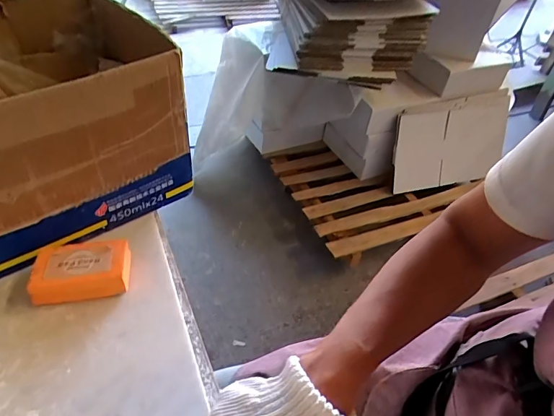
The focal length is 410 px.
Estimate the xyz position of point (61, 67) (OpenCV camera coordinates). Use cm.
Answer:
(-31.3, -20.4, 60.0)

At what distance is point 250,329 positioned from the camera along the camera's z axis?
1286 millimetres

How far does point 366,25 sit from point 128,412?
3.951 ft

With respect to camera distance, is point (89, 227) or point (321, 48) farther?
point (321, 48)

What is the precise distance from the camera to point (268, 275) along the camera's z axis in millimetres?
1419

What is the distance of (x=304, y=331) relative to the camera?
1275mm

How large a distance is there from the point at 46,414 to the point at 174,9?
7.220 ft

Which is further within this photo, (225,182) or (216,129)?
(225,182)

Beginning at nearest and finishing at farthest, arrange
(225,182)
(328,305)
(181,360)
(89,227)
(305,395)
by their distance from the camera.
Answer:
(305,395)
(181,360)
(89,227)
(328,305)
(225,182)

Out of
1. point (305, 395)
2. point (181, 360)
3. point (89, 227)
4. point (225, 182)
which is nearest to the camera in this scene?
point (305, 395)

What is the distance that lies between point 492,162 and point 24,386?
1.725 meters

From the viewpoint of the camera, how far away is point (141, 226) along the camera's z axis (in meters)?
0.543

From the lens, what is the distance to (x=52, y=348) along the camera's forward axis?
15.92 inches

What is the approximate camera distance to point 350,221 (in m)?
1.456

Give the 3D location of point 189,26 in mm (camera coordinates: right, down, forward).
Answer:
(-449, -929, 2113)

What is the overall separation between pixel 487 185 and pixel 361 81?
1.058 m

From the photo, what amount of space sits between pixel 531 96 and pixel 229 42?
5.445ft

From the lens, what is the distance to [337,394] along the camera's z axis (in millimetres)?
282

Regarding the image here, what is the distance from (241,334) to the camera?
1272 mm

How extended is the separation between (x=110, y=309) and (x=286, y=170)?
1.199m

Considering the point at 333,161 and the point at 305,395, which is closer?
the point at 305,395

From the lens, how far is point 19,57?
0.579 meters

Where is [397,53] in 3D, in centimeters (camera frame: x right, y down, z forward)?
(38.4, -49.2, 131.9)
